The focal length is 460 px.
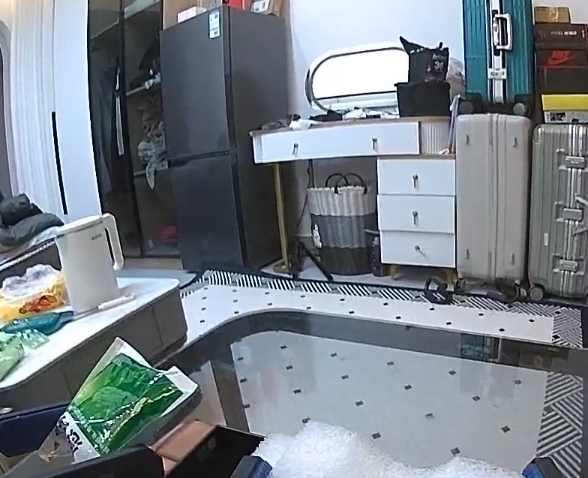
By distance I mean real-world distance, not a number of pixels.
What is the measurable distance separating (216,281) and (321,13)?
159.5cm

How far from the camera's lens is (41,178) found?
321.7cm

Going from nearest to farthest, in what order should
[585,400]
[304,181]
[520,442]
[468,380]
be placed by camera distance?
[520,442] < [585,400] < [468,380] < [304,181]

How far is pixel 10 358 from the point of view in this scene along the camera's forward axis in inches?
33.06

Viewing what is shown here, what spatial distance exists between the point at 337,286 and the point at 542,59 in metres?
1.379

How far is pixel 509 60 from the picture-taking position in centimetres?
162.6

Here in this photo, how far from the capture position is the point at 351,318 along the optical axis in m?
0.642

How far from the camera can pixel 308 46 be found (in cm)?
250.8

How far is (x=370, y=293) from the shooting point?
6.504ft

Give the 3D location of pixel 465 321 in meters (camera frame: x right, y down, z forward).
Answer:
(0.634, 0.297, 1.604)

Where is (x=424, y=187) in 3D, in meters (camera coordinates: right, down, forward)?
(0.541, -0.228, 1.909)

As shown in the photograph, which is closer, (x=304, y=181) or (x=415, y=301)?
(x=415, y=301)

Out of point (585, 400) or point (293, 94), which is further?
point (293, 94)

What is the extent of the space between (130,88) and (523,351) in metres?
2.877

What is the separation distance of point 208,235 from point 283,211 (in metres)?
0.435

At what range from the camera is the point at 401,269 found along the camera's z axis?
2123mm

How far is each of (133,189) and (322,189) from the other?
1375 millimetres

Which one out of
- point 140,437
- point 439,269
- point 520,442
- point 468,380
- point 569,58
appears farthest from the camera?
point 439,269

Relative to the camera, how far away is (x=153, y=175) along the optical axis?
2.771 m

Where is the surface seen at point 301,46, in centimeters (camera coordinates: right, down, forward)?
(-1.1, -112.5, 253.1)

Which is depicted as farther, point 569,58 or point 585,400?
point 569,58

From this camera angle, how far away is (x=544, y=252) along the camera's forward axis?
1.658 m

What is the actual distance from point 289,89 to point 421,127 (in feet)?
3.369
